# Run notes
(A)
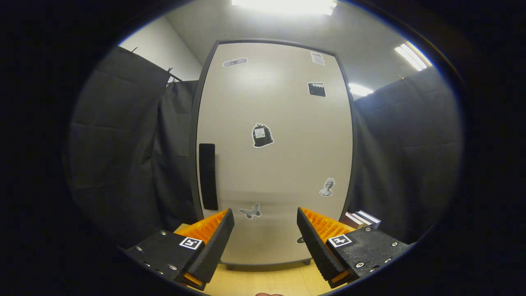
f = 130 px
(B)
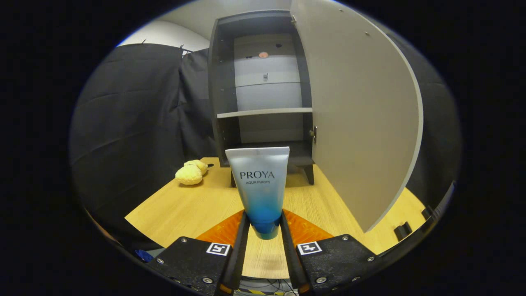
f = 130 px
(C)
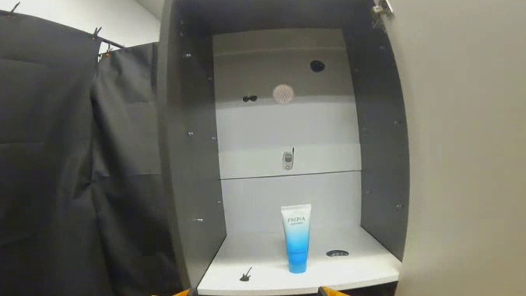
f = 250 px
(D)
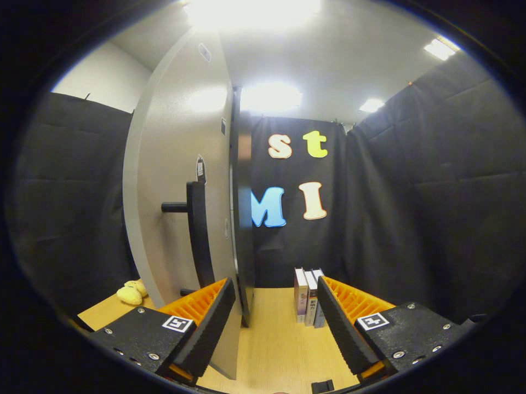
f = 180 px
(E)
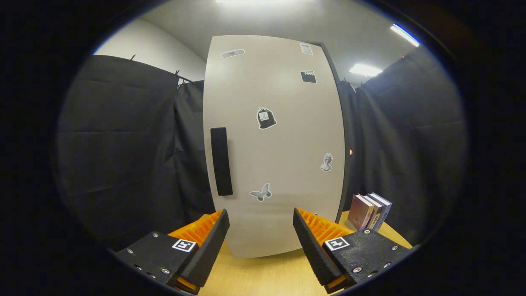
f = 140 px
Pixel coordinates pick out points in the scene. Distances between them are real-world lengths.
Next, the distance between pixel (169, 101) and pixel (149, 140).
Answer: 17.9 inches
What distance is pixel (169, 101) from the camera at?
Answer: 38.7 inches
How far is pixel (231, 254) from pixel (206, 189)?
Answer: 23.7 inches
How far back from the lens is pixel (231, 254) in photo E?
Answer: 17.0 inches
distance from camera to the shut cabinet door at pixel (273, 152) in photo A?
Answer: 10.5 inches
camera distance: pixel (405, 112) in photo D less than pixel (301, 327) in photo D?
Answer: no
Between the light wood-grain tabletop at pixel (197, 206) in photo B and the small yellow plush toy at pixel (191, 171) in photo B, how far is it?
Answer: 7.8 inches
